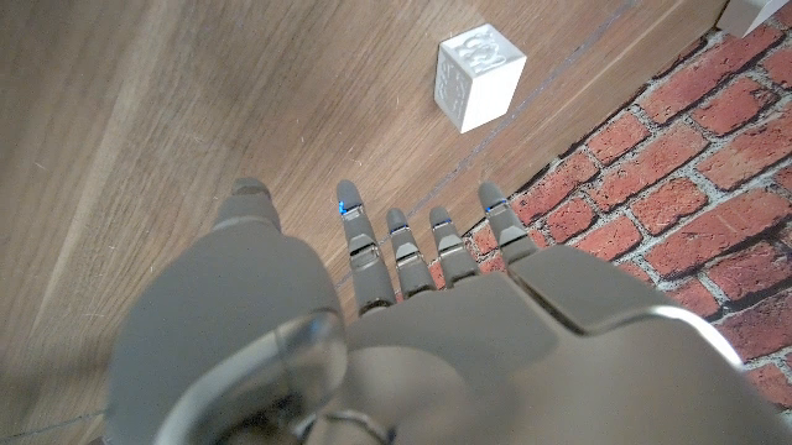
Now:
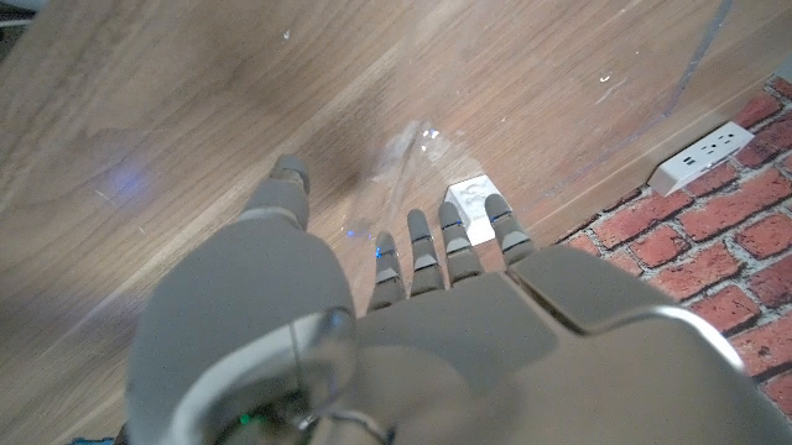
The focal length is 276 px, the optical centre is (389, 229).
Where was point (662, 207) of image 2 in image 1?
[738, 54]
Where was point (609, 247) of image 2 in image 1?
[662, 123]
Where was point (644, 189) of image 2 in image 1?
[710, 37]
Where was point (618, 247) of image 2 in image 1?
[674, 120]
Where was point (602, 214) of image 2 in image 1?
[651, 83]
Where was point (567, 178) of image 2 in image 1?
[598, 29]
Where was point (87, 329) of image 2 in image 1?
[64, 292]
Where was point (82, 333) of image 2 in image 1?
[61, 296]
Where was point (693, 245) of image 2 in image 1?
[783, 95]
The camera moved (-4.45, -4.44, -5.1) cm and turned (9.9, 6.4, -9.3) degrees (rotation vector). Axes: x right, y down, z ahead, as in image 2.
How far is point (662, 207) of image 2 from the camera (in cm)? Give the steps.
Match in image 1: (738, 54)
Lens distortion: small, but non-square pixels can throw off triangulation
Estimated depth ~ 60.6 cm
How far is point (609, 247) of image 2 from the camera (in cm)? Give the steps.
Match in image 1: (662, 123)
Lens distortion: small, but non-square pixels can throw off triangulation
Estimated depth ~ 62.2 cm
